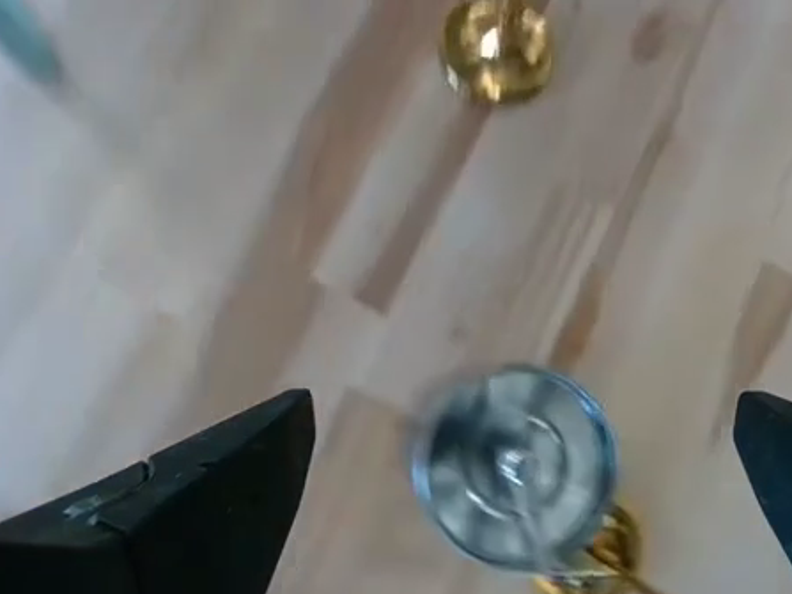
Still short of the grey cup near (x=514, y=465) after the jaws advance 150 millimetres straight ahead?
no
